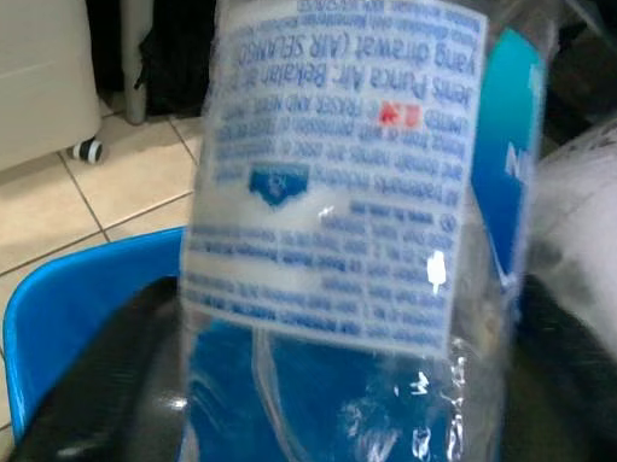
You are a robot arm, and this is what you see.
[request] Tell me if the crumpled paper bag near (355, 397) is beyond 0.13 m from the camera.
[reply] I don't see a crumpled paper bag.
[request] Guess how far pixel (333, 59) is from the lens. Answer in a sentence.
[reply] Relative to the camera, pixel (333, 59) sits at a depth of 0.065 m.
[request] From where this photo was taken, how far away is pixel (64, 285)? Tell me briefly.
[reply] The picture puts pixel (64, 285) at a depth of 0.379 m.
